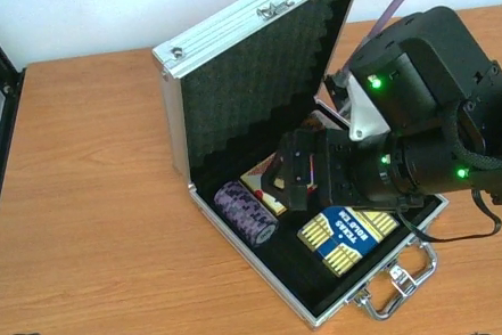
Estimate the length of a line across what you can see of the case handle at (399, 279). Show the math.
True size ≈ 3.8 cm
Edge pixels: (387, 267), (413, 293)
Size in pixels = √((413 - 387)² + (293 - 267)²) = 37 px
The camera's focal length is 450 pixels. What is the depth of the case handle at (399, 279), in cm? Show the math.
Distance from the camera = focal length × true size / size in pixels = 450 × 3.8 / 37 = 46.2 cm
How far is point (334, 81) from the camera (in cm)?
39.2
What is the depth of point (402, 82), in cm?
27.9
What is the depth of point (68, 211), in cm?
54.1
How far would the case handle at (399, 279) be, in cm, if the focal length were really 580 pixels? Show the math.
Distance from the camera = focal length × true size / size in pixels = 580 × 3.8 / 37 = 59.6 cm
